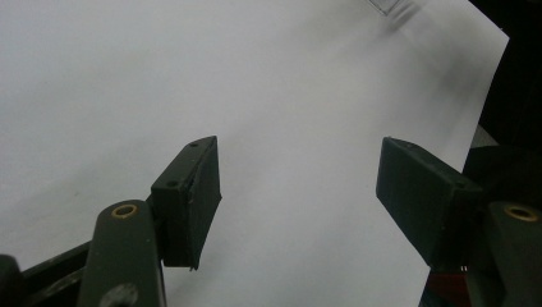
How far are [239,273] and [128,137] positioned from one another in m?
0.095

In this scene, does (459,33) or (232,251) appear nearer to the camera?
(232,251)

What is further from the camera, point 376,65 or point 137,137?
point 376,65

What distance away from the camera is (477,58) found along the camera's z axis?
37.1cm

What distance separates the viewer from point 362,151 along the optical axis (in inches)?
8.52

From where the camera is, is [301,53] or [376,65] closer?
[301,53]

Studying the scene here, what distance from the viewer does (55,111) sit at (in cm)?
14.4

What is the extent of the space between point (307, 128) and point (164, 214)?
148 millimetres

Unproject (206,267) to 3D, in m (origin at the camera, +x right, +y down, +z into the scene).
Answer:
(-0.033, 0.058, 0.139)

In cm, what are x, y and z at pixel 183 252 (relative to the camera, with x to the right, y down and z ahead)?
(-2.3, 2.6, 7.4)

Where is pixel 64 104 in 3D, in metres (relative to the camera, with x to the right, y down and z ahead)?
(-0.111, -0.027, 0.148)

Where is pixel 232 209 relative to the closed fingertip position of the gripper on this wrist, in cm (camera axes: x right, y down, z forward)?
(-3.2, 2.9, 4.6)

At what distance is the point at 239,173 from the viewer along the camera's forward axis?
169mm

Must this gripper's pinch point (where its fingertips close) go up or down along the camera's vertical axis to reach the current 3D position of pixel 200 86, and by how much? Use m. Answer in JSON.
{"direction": "up", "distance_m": 0.047}

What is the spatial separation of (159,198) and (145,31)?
16.1 cm

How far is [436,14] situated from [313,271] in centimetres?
39.8

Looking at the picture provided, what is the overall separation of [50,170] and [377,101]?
0.241 meters

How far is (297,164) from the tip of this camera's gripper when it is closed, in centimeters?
7.7

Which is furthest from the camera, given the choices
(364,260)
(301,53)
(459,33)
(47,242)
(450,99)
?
(459,33)

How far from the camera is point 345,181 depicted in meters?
0.198

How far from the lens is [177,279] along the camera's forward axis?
5.21 inches

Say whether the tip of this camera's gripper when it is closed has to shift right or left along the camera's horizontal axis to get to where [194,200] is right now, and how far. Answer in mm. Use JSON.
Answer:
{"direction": "left", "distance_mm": 31}

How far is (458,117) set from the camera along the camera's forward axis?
0.293 metres

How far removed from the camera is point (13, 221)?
119mm

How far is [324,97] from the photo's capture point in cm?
22.6

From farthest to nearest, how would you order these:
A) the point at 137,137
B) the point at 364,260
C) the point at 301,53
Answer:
the point at 301,53 → the point at 364,260 → the point at 137,137

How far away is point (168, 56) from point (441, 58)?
31.7 centimetres
